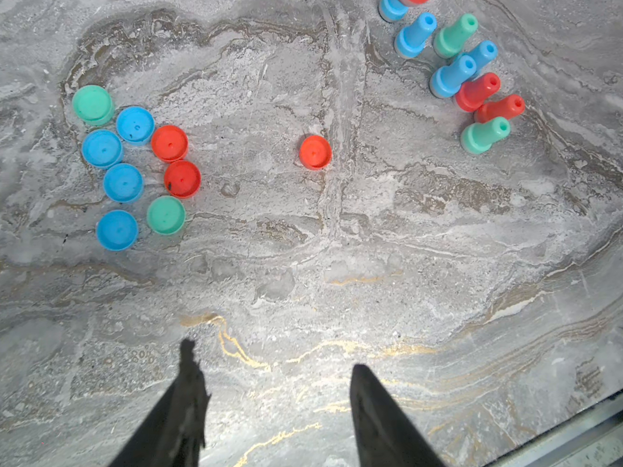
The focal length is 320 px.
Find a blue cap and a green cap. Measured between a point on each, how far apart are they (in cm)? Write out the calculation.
Blue cap: at (116, 227), depth: about 21.9 cm
Green cap: at (91, 102), depth: about 22.9 cm
Gap across the image: about 8.7 cm
Depth gap = 22.9 - 21.9 = 1.0 cm
Distance = sqrt(gap across the image^2 + depth gap^2) = sqrt(8.7^2 + 1.0^2) = 8.8 cm
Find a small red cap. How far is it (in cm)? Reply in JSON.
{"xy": [182, 172], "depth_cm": 23.4}
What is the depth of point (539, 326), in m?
0.278
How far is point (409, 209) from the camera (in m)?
0.272
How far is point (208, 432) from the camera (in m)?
0.215
